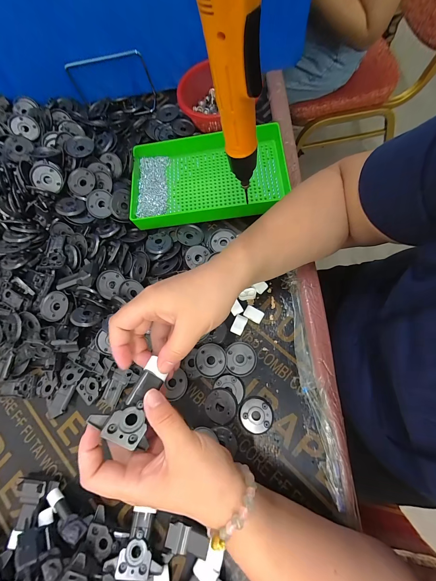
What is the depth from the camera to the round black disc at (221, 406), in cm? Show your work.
Edges: (221, 388), (221, 425)
Physical size across the line of sight: about 4.7 cm
Size in the image = 425 - 388 = 37 px
Focal length: about 250 px
Depth = focal length * physical size / size in the image = 250 * 4.7 / 37 = 31.8 cm
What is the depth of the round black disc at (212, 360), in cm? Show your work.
Edges: (210, 343), (210, 378)
Physical size across the line of sight: about 4.7 cm
Size in the image = 378 - 343 = 35 px
Depth = focal length * physical size / size in the image = 250 * 4.7 / 35 = 33.6 cm
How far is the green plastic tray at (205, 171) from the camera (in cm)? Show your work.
Edges: (130, 192), (287, 164)
Physical size across the line of sight: about 26.0 cm
Size in the image = sqrt((287 - 130)^2 + (192 - 164)^2) = 159 px
Depth = focal length * physical size / size in the image = 250 * 26.0 / 159 = 40.9 cm
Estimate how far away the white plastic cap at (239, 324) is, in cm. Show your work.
Edges: (243, 316), (234, 334)
Physical size across the line of sight: about 2.8 cm
Size in the image = sqrt((243 - 234)^2 + (334 - 316)^2) = 20 px
Depth = focal length * physical size / size in the image = 250 * 2.8 / 20 = 35.0 cm
